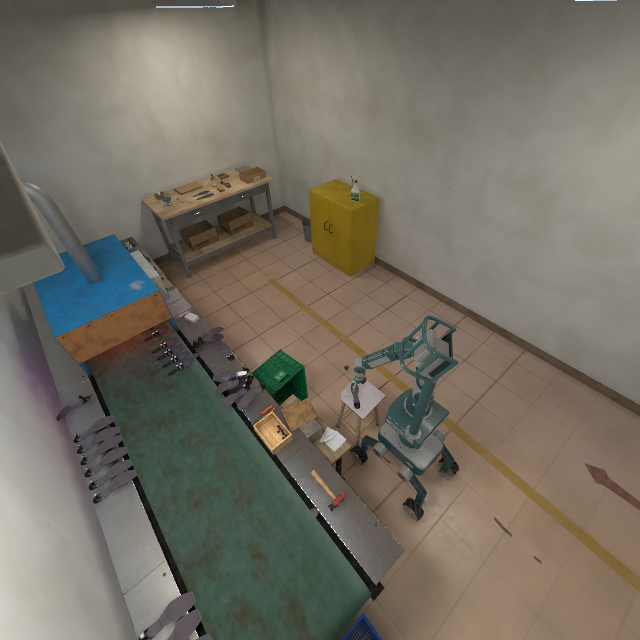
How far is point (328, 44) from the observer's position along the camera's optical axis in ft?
10.917

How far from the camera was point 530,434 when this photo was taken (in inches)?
105.78

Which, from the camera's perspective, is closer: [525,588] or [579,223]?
[525,588]

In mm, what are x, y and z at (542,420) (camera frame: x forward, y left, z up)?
(2767, -1859, -840)

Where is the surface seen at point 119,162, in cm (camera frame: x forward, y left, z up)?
(367.9, 222.8, 175.0)

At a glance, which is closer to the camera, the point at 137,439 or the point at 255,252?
the point at 137,439

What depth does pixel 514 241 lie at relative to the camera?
2859 mm

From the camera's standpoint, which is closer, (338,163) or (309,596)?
(309,596)

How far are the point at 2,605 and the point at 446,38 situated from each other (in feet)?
12.540

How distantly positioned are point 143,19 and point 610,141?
4.113m

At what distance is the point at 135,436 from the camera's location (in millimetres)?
2017

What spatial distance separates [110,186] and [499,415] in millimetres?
4626

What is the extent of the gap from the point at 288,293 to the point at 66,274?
216.9 centimetres

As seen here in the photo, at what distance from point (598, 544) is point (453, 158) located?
304.8cm

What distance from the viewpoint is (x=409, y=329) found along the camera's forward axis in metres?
3.547

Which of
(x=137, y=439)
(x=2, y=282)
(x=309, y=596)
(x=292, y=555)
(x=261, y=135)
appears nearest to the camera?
(x=2, y=282)

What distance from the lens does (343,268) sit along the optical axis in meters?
4.232

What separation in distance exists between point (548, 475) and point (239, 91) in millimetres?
5083

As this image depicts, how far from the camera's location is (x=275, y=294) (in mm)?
4040

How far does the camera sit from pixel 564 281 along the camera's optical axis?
270.6 cm

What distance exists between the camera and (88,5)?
292.4cm

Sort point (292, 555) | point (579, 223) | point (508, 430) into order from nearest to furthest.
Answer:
point (292, 555) → point (579, 223) → point (508, 430)

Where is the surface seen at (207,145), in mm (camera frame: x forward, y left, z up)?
(4189, 1423, 2208)
